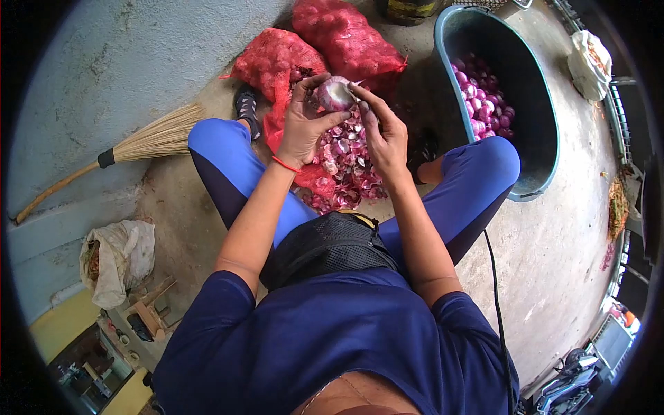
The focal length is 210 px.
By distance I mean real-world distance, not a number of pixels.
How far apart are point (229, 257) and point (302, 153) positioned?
206 mm

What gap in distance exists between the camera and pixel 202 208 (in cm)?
84.7

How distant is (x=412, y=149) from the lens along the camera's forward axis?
0.713 metres

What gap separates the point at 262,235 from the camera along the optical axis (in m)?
0.331

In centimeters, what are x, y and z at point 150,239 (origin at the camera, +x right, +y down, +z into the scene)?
(-99.5, 16.8, 83.3)

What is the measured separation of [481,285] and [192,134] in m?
1.240

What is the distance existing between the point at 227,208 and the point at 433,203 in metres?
0.393

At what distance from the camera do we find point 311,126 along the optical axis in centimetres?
28.0

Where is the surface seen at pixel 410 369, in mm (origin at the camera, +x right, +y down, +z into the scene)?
(72, 150, 146)

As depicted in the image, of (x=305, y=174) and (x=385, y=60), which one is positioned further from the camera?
(x=305, y=174)

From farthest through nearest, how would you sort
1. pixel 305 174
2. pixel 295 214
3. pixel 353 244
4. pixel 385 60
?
pixel 305 174 > pixel 385 60 > pixel 295 214 > pixel 353 244

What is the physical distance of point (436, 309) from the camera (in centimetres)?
24.2

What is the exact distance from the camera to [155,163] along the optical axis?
31.82 inches

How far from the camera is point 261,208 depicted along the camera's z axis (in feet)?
1.035

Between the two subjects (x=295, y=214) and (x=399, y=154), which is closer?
(x=399, y=154)

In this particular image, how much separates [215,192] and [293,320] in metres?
0.275

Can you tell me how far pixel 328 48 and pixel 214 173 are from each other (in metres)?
0.607

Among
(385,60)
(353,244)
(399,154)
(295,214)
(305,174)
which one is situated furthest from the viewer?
(305,174)

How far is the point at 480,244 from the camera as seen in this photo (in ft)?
2.617

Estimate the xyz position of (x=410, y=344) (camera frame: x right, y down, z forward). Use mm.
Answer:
(80, 140, 177)

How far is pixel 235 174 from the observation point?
13.11 inches

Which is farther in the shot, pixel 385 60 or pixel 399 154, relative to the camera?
pixel 385 60

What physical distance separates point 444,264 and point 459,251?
75 mm
